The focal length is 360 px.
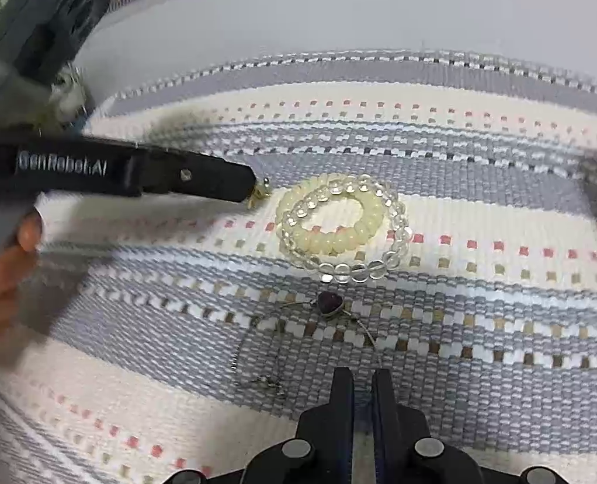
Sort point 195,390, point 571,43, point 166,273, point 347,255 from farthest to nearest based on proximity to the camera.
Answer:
point 571,43 → point 166,273 → point 347,255 → point 195,390

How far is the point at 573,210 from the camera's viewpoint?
0.152 metres

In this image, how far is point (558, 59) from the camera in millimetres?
231

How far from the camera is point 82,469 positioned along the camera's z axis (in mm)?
124

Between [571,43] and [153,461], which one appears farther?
[571,43]

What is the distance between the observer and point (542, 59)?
23.8cm

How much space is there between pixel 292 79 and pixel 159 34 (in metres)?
0.198

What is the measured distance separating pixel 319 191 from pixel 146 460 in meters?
0.153

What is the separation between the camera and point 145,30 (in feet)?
1.132

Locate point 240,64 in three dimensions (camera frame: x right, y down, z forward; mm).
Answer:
(-64, -179, 329)

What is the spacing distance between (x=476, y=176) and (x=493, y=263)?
0.063 meters

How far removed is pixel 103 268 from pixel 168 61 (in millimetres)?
284

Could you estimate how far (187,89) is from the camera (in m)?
0.338

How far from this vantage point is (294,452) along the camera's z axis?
0.070 meters

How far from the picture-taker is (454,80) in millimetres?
244

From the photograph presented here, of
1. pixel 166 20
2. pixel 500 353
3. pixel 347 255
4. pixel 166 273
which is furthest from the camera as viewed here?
pixel 166 20

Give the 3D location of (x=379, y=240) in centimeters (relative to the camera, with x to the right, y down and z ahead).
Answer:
(3.8, -0.1, 16.5)

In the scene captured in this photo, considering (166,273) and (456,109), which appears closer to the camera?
(166,273)

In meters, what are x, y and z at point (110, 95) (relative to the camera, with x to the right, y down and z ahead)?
(-0.276, -0.213, 0.435)

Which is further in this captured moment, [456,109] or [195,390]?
[456,109]

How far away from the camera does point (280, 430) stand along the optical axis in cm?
12.0

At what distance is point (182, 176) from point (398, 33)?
0.801 ft

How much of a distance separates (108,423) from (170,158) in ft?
0.399
